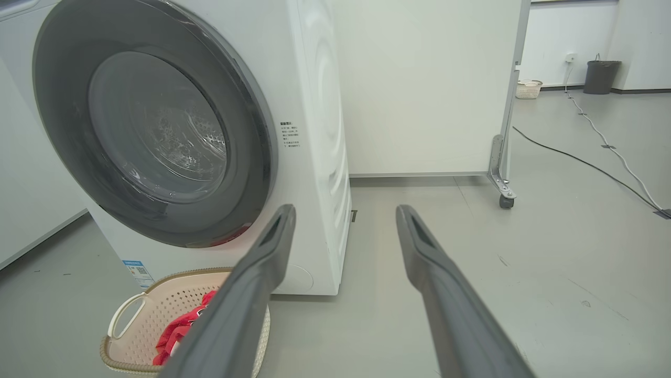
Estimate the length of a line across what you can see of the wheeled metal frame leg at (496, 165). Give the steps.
Physical span ~ 26.9 cm
Edge pixels: (492, 142), (506, 208)
Span in the image = sqrt((506 - 492)**2 + (208 - 142)**2) = 67 px
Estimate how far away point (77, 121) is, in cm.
44.6
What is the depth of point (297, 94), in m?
0.428
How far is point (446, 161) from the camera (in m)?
1.082
